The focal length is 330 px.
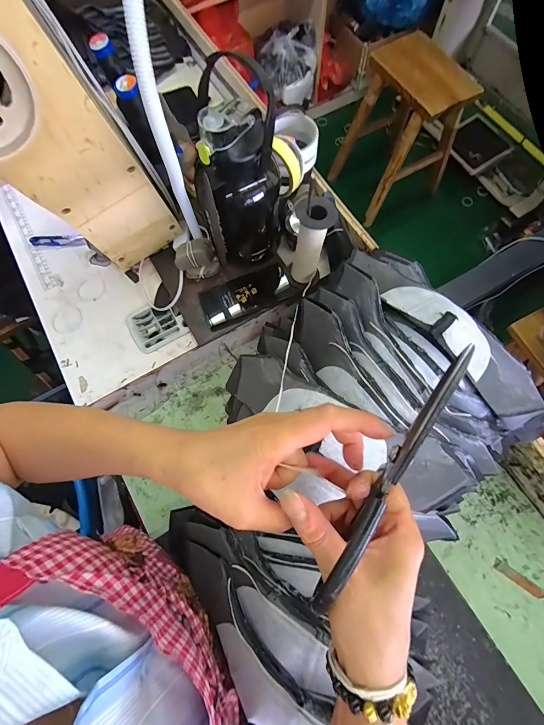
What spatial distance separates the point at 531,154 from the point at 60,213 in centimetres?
209.3

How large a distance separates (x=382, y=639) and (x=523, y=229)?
179.8 centimetres

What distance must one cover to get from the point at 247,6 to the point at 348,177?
0.856 m

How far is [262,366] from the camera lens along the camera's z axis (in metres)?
0.441

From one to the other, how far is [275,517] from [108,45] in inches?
24.99

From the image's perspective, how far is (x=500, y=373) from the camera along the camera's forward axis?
396mm

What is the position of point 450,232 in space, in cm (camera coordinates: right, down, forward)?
(86.0, -62.9, 157.0)

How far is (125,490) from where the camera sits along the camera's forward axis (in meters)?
0.522

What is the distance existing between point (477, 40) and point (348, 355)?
225.4cm

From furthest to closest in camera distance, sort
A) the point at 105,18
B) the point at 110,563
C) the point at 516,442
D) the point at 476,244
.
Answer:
the point at 476,244, the point at 105,18, the point at 516,442, the point at 110,563

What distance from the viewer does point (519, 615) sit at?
45.2 cm

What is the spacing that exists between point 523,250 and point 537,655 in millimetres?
1226

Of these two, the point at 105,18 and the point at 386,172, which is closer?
the point at 105,18

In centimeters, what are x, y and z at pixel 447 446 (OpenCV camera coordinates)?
(19.7, 9.4, 36.5)

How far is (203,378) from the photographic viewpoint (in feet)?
1.868

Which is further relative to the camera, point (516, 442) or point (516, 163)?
point (516, 163)

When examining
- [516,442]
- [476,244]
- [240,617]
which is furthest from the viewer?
[476,244]

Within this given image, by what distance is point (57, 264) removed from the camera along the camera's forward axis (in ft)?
2.019

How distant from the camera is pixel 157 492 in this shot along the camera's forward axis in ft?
1.681

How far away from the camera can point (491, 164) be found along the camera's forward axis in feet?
5.281

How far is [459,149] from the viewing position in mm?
1596

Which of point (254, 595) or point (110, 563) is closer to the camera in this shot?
point (110, 563)

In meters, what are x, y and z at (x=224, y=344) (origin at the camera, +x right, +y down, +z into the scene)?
(-0.084, -0.032, 0.579)
